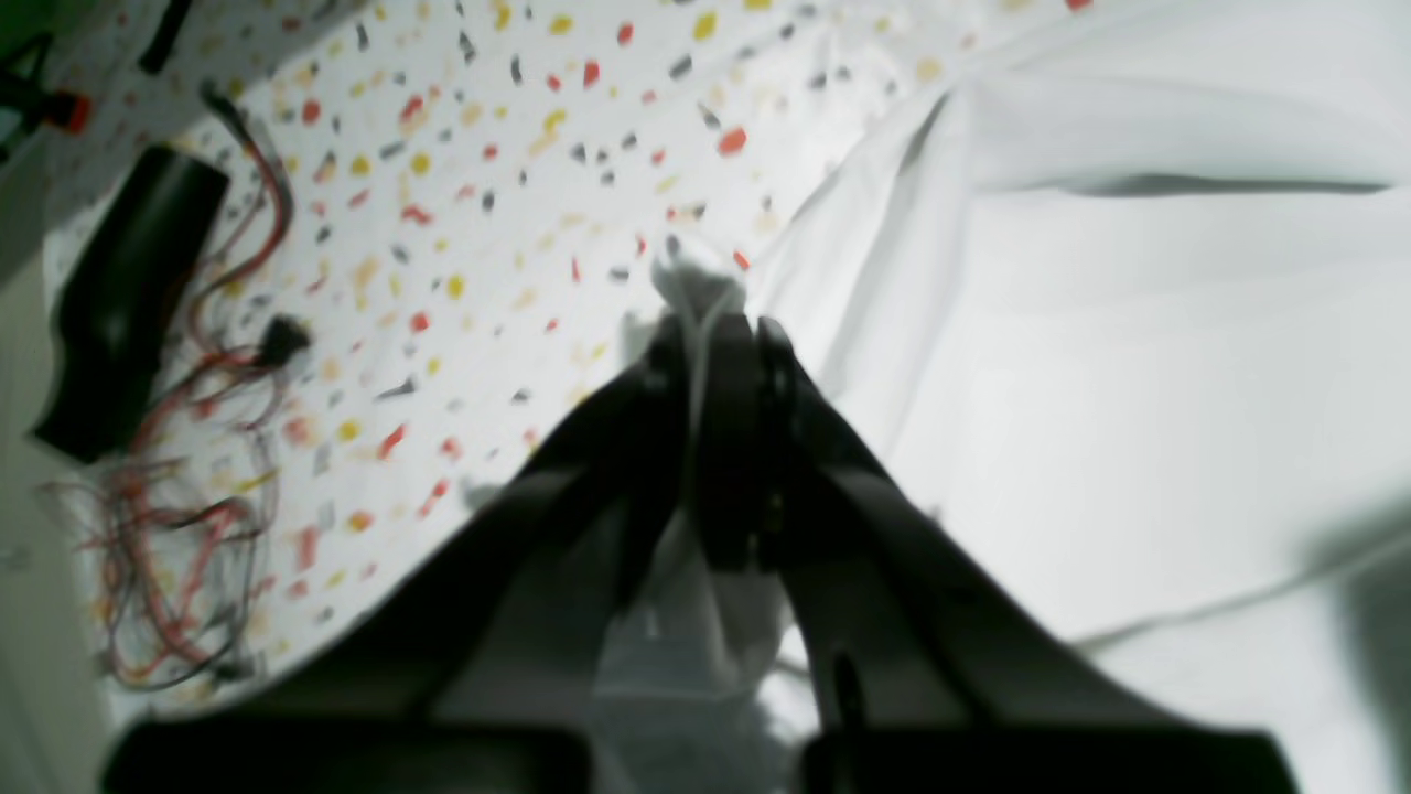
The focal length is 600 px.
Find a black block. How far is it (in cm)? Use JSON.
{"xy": [132, 297], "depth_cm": 33.0}
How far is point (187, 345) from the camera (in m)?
0.35
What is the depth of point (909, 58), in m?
0.24
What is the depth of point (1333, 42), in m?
0.20
